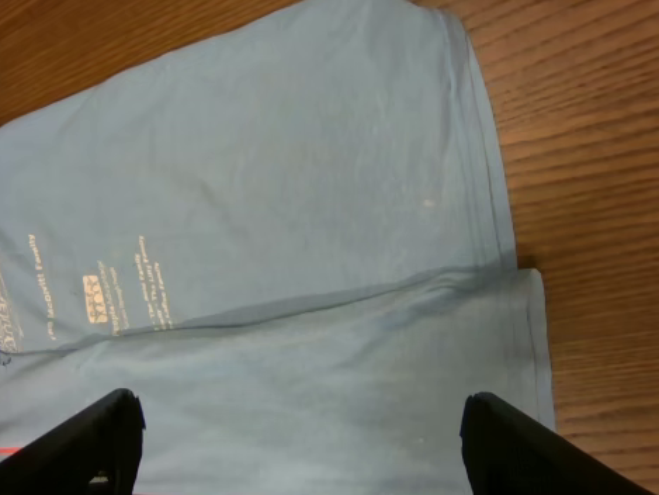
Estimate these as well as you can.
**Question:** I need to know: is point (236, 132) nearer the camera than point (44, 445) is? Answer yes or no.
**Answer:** No.

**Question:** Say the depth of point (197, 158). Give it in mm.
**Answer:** 333 mm.

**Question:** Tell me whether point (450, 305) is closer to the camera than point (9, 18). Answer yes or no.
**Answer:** Yes.

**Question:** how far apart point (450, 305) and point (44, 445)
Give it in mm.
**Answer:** 257 mm.

